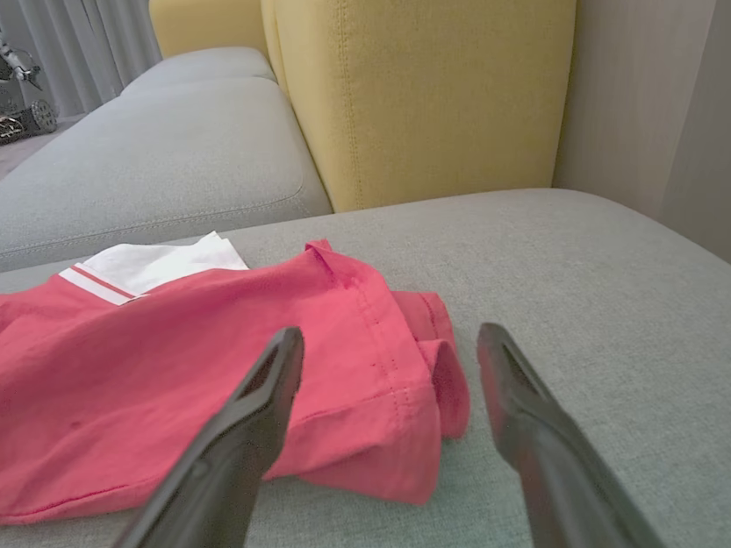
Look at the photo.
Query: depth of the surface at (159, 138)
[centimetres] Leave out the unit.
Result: 79.7
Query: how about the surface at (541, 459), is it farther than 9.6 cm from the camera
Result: no
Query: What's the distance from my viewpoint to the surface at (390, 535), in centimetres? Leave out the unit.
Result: 16.7
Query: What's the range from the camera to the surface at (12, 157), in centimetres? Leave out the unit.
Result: 245.8
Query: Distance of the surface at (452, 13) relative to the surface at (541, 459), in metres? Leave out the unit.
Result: 0.510
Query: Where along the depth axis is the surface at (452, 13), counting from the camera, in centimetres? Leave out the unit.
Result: 47.3
